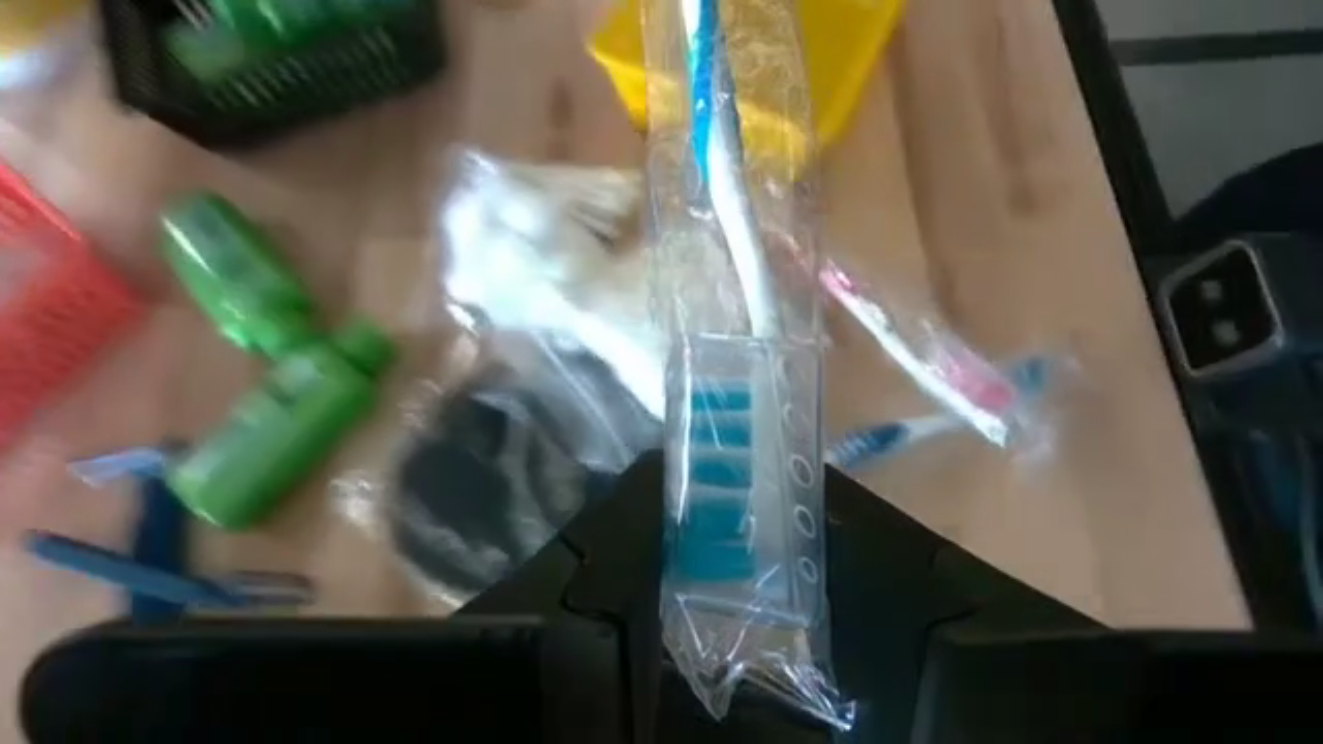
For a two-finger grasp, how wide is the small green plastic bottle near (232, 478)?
3.8 cm
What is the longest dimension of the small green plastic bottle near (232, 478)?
9.9 cm
